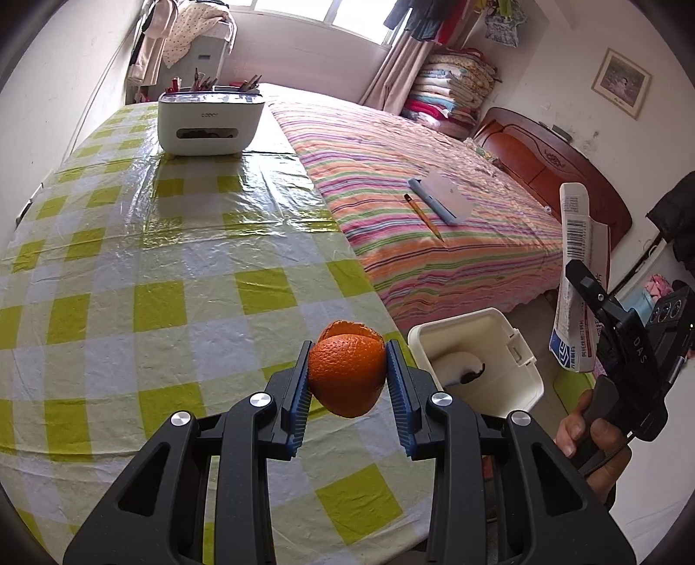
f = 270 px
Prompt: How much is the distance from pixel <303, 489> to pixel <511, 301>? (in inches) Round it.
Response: Straight line: 43 in.

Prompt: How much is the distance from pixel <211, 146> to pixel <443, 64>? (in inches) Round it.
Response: Straight line: 111 in.

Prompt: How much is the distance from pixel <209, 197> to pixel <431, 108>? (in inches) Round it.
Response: Straight line: 104 in.

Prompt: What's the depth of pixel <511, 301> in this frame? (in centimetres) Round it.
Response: Looks like 97 cm.

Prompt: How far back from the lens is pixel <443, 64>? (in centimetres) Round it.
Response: 193 cm.

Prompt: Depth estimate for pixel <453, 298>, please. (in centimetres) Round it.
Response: Estimated at 62 cm.

